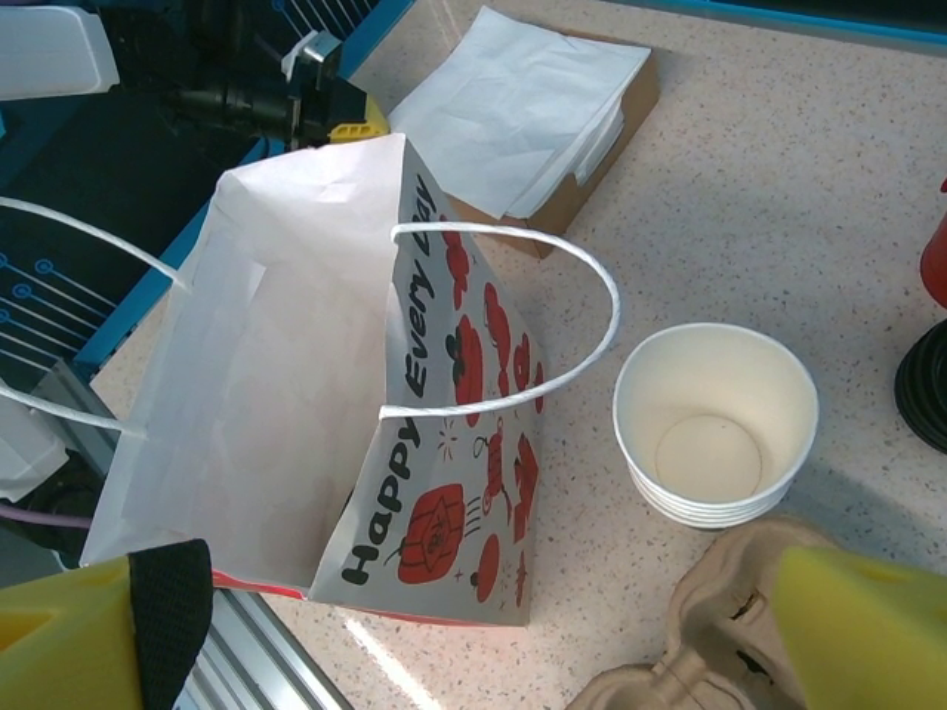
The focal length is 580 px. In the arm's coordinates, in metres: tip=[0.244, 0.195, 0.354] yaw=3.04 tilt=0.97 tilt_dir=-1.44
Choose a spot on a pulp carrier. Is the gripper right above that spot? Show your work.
Pulp carrier: at (696, 666)
Going straight down, the gripper lands at: (651, 632)
Error right in the picture ≈ 0.026 m
Error up in the picture ≈ -0.018 m
Picture right, in the arm's axes = (cos(yaw), sin(yaw)) = (cos(3.04), sin(3.04)) = (-0.995, 0.101)
Picture up, in the arm's axes = (-sin(yaw), cos(yaw)) = (-0.101, -0.995)
Move = error right · picture right + error up · picture up = 0.026 · (-0.995, 0.101) + (-0.018) · (-0.101, -0.995) = (-0.024, 0.021) m
New position = tip + move = (0.244, 0.195) + (-0.024, 0.021) = (0.220, 0.216) m
Length of the move = √((-0.024)² + 0.021²) = 0.032 m
Lined up (within 0.02 m)? 0.032 ≥ 0.02, so no
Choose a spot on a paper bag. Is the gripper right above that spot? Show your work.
Paper bag: at (296, 369)
Going straight down, the gripper lands at: (651, 632)
Error right in the picture ≈ -0.184 m
Error up in the picture ≈ 0.151 m
Picture right, in the arm's axes = (cos(yaw), sin(yaw)) = (cos(3.04), sin(3.04)) = (-0.995, 0.101)
Picture up, in the arm's axes = (-sin(yaw), cos(yaw)) = (-0.101, -0.995)
Move = error right · picture right + error up · picture up = -0.184 · (-0.995, 0.101) + 0.151 · (-0.101, -0.995) = (0.168, -0.169) m
New position = tip + move = (0.244, 0.195) + (0.168, -0.169) = (0.412, 0.026) m
Length of the move = √(0.168² + (-0.169)²) = 0.238 m
Lined up (within 0.02 m)? 0.238 ≥ 0.02, so no
